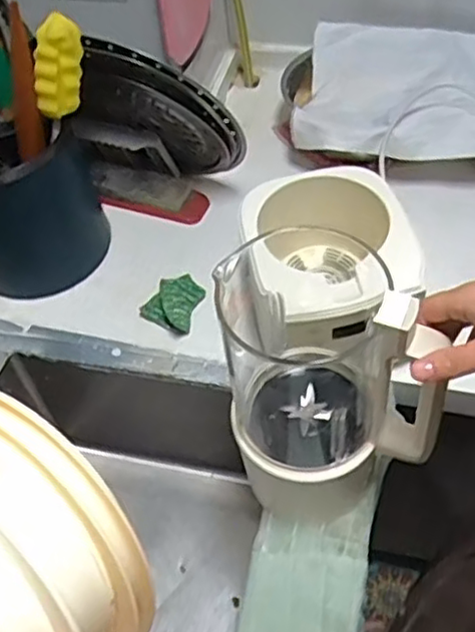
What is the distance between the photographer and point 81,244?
2.873 ft

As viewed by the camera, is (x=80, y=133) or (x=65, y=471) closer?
(x=65, y=471)

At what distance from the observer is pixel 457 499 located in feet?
4.04

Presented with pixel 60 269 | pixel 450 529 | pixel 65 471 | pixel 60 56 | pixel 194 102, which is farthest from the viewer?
pixel 450 529

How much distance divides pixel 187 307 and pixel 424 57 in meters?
0.50

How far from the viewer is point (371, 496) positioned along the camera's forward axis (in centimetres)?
68.5

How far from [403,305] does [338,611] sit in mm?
316

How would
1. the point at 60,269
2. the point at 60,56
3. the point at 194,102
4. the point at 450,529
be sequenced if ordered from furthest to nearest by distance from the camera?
the point at 450,529 > the point at 60,269 > the point at 194,102 > the point at 60,56

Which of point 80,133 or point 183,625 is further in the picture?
point 80,133

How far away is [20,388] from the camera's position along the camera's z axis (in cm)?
85.2

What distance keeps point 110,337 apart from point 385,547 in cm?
74.1

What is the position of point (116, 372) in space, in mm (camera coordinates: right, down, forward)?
(-141, 65, 807)

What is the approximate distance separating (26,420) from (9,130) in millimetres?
607

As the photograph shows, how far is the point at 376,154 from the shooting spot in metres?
0.89

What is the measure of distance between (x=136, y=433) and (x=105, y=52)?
0.48 metres

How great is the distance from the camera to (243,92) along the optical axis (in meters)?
1.09

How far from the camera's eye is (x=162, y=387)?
0.80m

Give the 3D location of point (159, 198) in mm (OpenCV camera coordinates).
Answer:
(-106, -160, 923)

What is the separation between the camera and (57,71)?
2.253 feet

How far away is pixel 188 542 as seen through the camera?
888mm

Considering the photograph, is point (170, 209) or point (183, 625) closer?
point (183, 625)

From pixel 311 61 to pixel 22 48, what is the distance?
18.68 inches

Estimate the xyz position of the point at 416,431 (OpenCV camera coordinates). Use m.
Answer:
(0.149, 0.096, 0.569)
